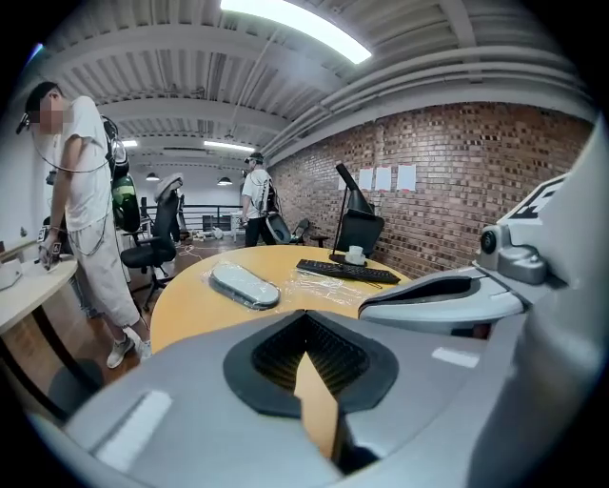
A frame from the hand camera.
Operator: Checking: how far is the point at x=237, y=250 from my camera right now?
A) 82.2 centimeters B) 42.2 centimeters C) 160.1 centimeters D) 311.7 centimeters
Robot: A
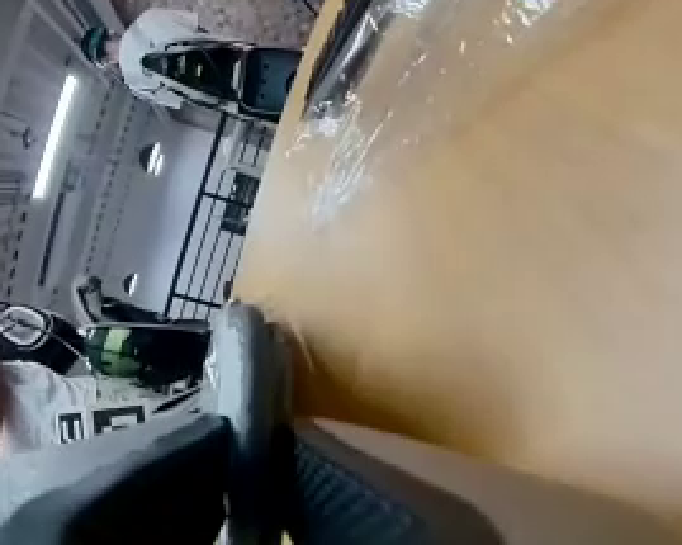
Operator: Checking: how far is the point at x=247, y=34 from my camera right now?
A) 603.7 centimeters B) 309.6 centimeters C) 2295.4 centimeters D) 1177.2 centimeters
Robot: B
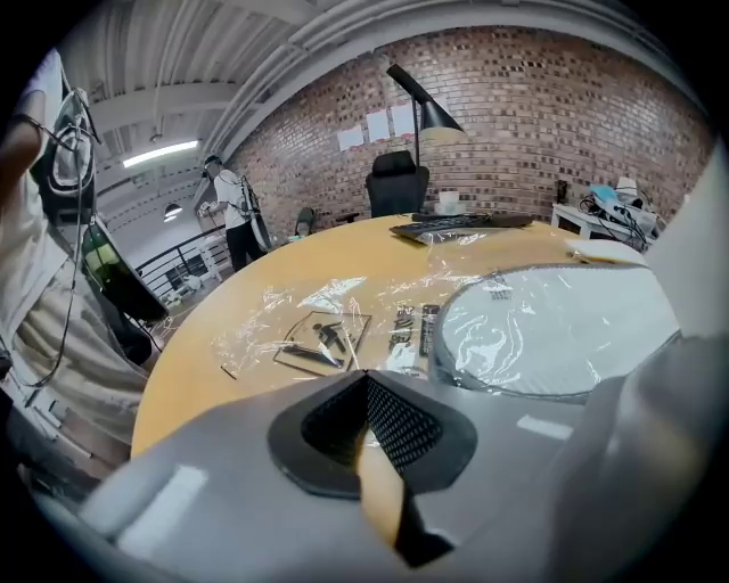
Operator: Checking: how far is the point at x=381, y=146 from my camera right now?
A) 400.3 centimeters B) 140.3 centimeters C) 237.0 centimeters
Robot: B
